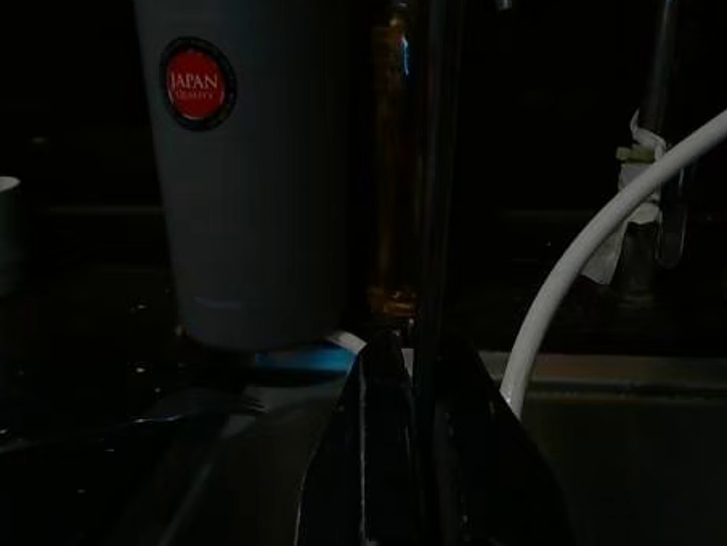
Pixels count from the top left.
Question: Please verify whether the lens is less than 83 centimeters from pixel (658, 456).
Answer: yes

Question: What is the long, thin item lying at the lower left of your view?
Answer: It looks like a metal fork.

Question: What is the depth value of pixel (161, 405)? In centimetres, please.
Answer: 33.4 centimeters from the camera.

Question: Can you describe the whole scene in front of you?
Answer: It is a very dim scene, seemingly around a sink or counter, with a grey tapered container standing towards the left and a pale curved hose on the right. A fork lies at the lower left, and an amber-coloured upright object stands behind, near the middle. Dark gripper fingers reach up from the bottom of the view.

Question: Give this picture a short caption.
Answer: Gripper reaching into a dimly lit sink area

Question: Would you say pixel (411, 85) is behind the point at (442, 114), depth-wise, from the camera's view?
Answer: yes

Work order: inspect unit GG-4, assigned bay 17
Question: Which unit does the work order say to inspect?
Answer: Unit GG-4

